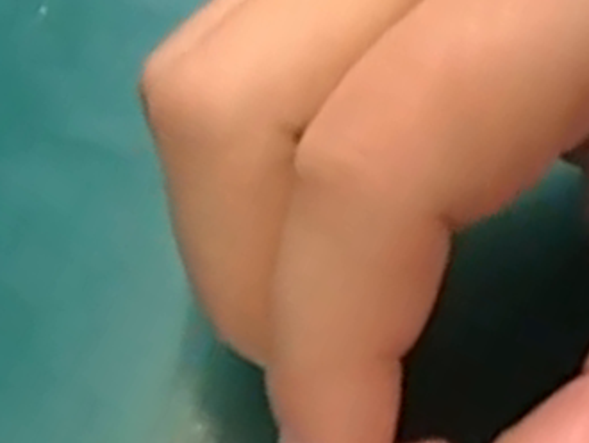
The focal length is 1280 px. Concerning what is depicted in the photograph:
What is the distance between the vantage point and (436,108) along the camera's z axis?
0.137 metres

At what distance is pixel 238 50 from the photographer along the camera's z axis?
0.484 feet

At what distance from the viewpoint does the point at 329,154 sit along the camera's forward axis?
137 mm

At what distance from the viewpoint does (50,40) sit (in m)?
0.251

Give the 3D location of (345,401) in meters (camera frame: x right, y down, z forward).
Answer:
(0.005, 0.019, 0.140)

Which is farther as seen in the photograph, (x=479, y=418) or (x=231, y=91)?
(x=479, y=418)

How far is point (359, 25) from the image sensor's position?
14.8 cm

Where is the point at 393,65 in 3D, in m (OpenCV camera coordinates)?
(0.011, -0.017, 0.139)

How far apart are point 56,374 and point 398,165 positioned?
0.113 meters

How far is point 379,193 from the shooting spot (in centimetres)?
13.6

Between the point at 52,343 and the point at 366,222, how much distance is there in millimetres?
110

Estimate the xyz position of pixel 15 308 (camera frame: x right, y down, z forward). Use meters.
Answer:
(-0.051, 0.016, 0.232)

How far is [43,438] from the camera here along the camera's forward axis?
226mm

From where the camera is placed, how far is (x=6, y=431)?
0.225 metres

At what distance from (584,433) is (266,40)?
5.6 cm

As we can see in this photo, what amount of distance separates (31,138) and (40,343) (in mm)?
40

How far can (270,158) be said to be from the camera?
0.146 metres
